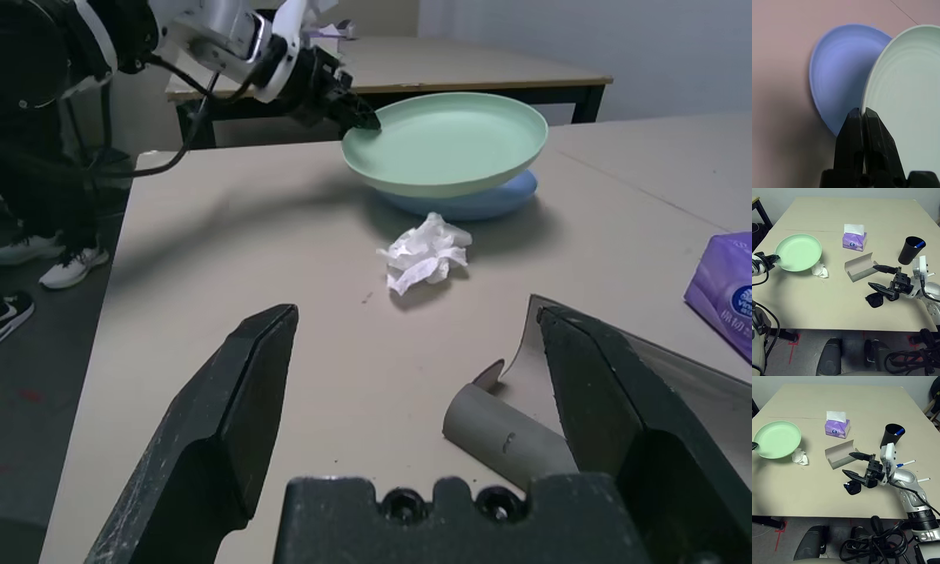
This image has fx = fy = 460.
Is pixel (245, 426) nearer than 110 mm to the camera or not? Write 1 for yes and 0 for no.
1
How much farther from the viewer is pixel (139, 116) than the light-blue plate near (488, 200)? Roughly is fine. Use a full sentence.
The front-to-back separation from the light-blue plate near (488, 200) back to pixel (139, 116) is 1721 mm.
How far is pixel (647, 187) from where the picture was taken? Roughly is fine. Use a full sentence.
The z-distance from the camera to pixel (647, 187) is 576 mm.
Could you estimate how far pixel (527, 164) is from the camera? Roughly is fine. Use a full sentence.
Pixel (527, 164) is at a depth of 399 mm.
